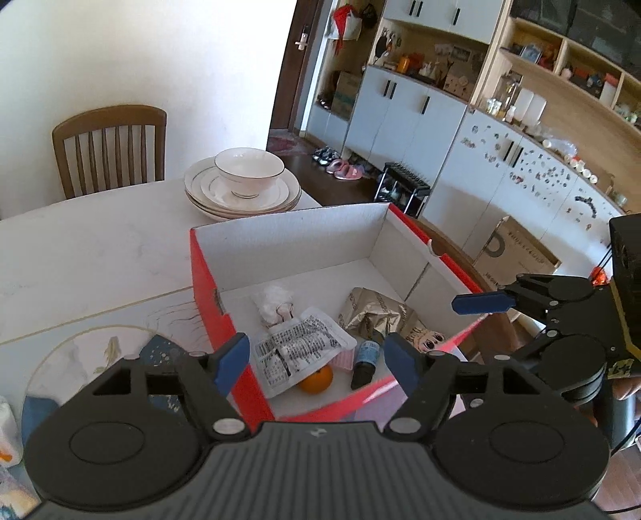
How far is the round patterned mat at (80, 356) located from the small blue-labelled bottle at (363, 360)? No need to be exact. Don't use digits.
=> Thirty-two centimetres.
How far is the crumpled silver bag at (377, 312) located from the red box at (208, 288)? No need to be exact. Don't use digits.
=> Twenty centimetres.
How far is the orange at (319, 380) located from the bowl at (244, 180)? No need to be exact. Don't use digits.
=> Thirty centimetres.
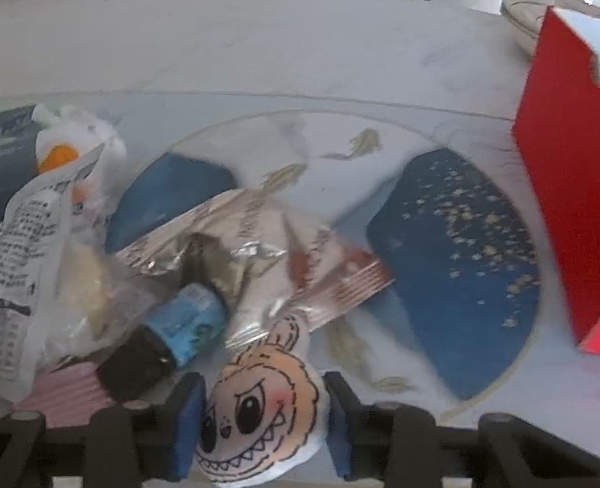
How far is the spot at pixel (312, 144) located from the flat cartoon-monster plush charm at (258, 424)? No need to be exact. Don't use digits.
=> Twenty-five centimetres.
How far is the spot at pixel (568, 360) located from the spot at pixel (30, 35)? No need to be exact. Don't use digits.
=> Fifty-nine centimetres.
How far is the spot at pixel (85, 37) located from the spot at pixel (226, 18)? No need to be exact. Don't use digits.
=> Fifteen centimetres.
